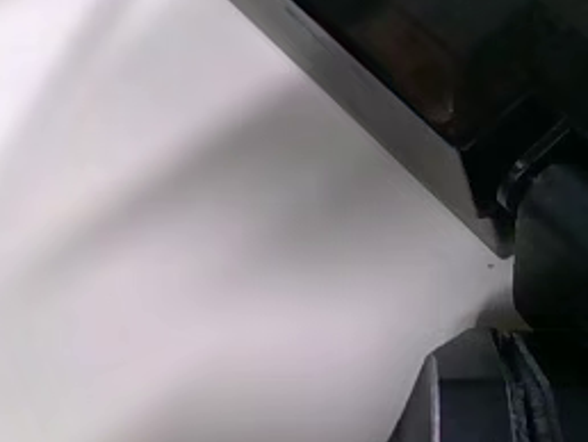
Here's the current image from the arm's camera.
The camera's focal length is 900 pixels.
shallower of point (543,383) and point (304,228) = point (543,383)
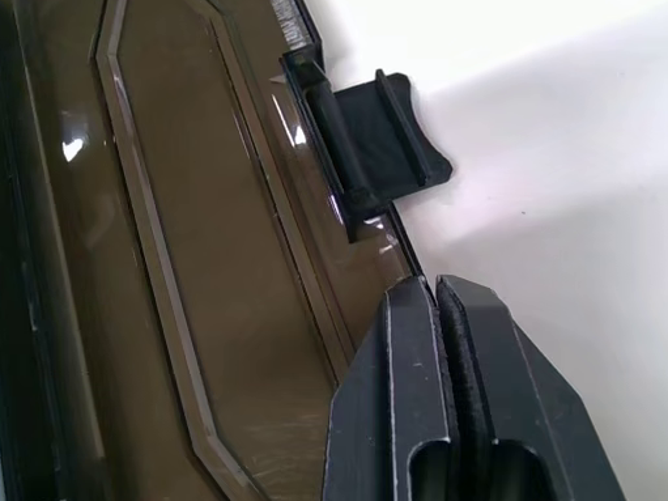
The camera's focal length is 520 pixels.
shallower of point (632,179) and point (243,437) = point (243,437)
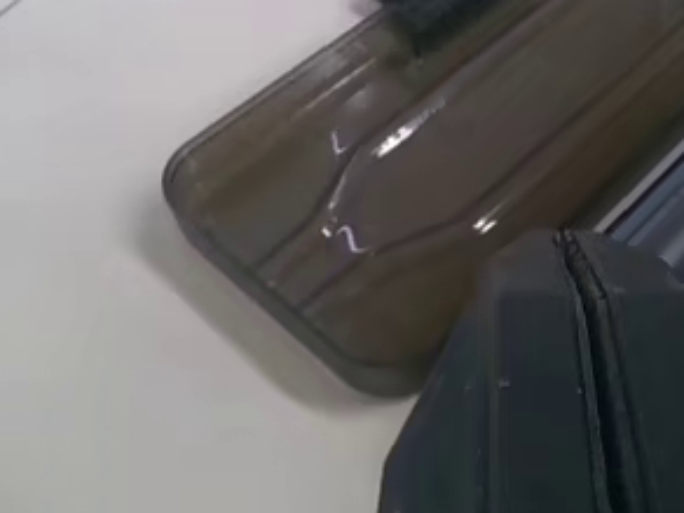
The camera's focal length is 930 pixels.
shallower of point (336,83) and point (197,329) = point (197,329)
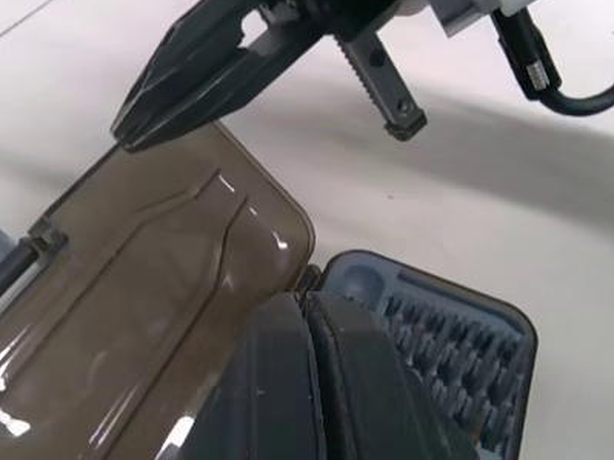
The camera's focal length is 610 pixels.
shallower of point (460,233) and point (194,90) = point (194,90)
